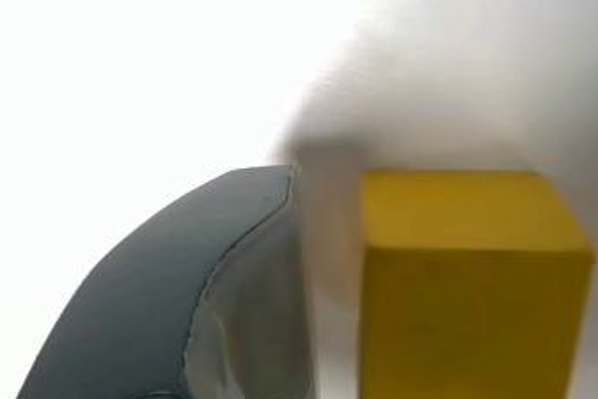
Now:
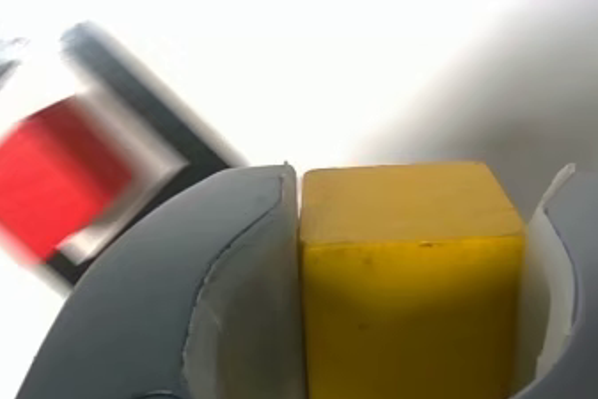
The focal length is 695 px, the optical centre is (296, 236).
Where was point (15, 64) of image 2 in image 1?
out of view
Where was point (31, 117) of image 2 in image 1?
out of view
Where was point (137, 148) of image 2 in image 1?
out of view
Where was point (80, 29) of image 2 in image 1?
out of view
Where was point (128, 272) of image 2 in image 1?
on the gripper
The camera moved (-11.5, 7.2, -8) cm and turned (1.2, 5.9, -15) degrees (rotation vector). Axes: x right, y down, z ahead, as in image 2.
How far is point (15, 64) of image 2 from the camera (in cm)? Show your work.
In image 1: out of view, so can't triangulate
Depth by eye ≈ 26.4 cm
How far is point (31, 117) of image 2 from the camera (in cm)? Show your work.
In image 1: out of view, so can't triangulate
Depth by eye ≈ 23.7 cm
